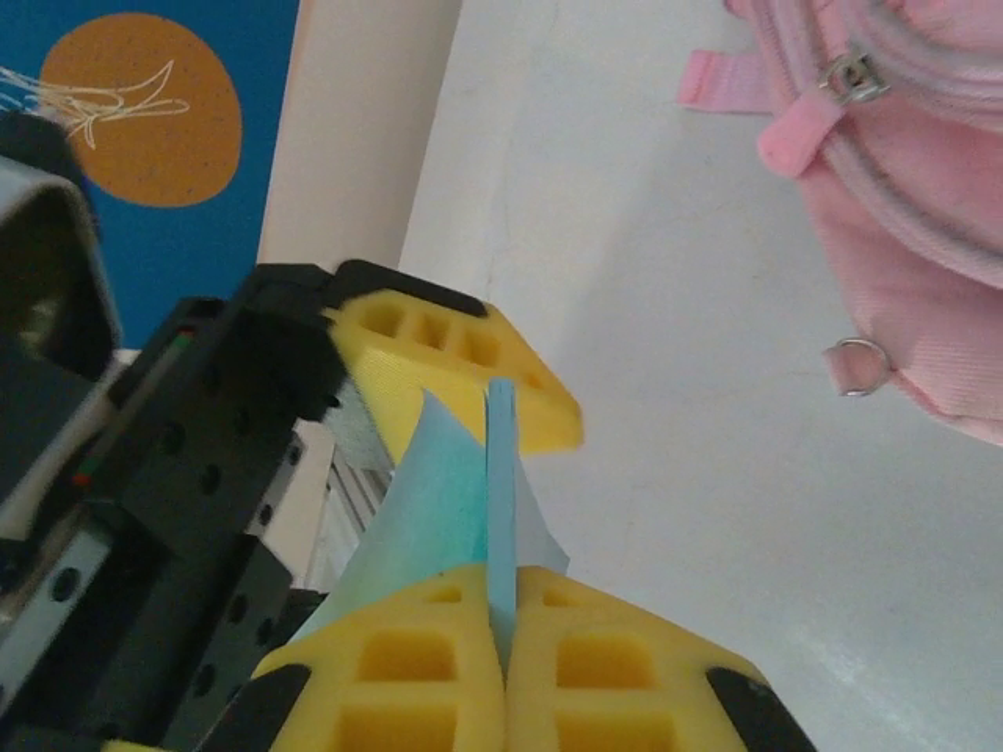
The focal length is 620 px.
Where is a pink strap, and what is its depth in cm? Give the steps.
Location: (718, 82)
Edges: (723, 112), (726, 54)
Span in the image = √((726 - 723)² + (112 - 54)²) = 58 px
Physical span ≈ 2.8 cm
Distance from the camera = focal length × physical span / span in the image = 620 × 2.8 / 58 = 29.9 cm
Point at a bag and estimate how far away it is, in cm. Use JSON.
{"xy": [883, 93], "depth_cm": 11.0}
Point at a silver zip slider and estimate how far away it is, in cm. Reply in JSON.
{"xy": [851, 79], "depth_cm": 11.6}
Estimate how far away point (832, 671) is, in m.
0.22
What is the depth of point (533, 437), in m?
0.15
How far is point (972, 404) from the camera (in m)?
0.11
